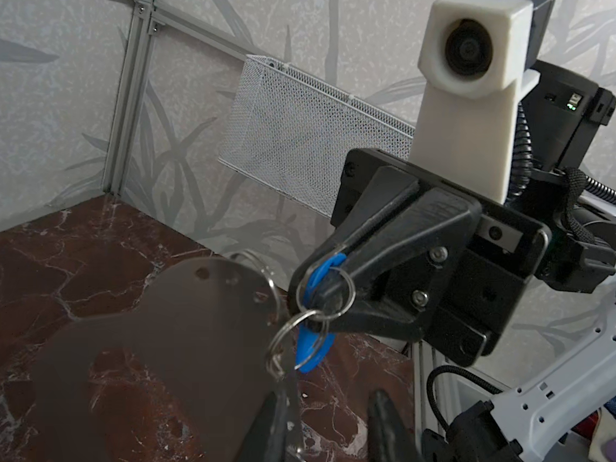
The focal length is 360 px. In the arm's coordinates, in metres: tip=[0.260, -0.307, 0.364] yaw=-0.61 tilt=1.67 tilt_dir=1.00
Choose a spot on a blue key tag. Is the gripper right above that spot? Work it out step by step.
Blue key tag: at (319, 281)
Where the gripper would land: below the image
Error right in the image ≈ -0.008 m
Error up in the image ≈ 0.034 m
Image right, in the arm's axes = (cos(yaw), sin(yaw)) = (cos(-0.61), sin(-0.61)) = (0.820, -0.573)
Image up, in the arm's axes = (-sin(yaw), cos(yaw)) = (0.573, 0.820)
Move = error right × image right + error up × image up = -0.008 × (0.820, -0.573) + 0.034 × (0.573, 0.820) = (0.013, 0.032) m
New position = tip + move = (0.260, -0.307) + (0.013, 0.032) = (0.273, -0.275) m
Length of the move = √(0.013² + 0.032²) = 0.035 m
Lined up (within 0.02 m)? 0.035 ≥ 0.02, so no
